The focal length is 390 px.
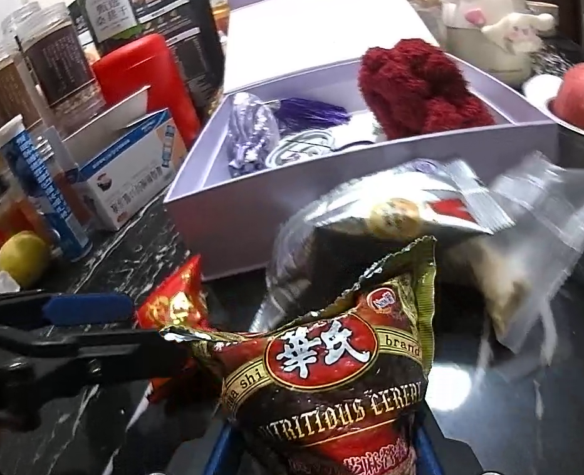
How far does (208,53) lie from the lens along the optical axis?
47.9 centimetres

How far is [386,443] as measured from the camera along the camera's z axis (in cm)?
8.3

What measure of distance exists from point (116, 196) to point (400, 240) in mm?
281

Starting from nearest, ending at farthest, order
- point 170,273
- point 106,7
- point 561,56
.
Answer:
point 170,273 → point 106,7 → point 561,56

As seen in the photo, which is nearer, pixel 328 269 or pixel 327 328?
pixel 327 328

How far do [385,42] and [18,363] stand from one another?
40.0 cm

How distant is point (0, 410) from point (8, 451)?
15.8 centimetres

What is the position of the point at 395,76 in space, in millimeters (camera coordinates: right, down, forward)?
(59, -99, 212)

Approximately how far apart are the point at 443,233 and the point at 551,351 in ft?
0.228

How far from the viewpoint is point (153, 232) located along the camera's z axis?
1.020 ft

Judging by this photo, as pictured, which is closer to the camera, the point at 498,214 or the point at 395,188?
the point at 498,214

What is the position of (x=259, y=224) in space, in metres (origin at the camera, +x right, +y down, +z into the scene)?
(-0.018, -0.007, 0.211)

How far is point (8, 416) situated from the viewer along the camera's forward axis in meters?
0.078

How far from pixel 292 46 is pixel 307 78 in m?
0.061

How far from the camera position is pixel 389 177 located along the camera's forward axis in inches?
6.55

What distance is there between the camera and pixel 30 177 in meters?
0.274

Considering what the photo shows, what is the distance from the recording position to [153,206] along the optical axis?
354mm

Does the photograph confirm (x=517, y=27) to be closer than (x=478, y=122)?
No

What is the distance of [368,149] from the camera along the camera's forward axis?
0.184 meters

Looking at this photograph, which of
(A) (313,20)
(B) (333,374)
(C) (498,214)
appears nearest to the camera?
(B) (333,374)

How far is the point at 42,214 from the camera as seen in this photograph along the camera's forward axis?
293 millimetres

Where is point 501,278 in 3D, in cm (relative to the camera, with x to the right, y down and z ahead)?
(8.5, 1.4, 13.9)

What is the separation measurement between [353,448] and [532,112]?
21.3cm
